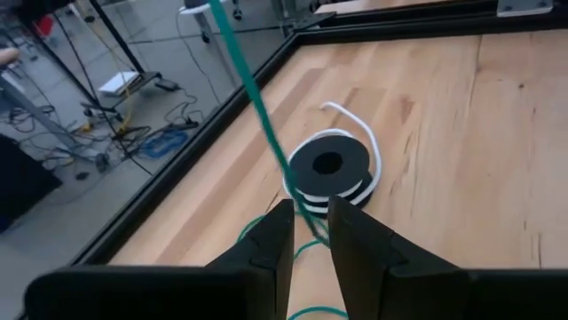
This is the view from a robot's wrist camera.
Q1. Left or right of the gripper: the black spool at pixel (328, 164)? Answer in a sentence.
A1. To grasp the black spool at pixel (328, 164), the jaws have to slide right.

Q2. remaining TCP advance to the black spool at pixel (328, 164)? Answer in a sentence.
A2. For the fingertips to be even with the black spool at pixel (328, 164), the arm must advance 13.5 cm.

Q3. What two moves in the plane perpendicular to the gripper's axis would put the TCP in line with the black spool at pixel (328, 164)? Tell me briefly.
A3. You'd move 2.6 cm right and 3.0 cm down.

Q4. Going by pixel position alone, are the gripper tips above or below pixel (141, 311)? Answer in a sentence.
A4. In the picture, the gripper tips are above pixel (141, 311).

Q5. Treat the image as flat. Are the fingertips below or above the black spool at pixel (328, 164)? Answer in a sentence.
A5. The fingertips appear below the black spool at pixel (328, 164) in the image.

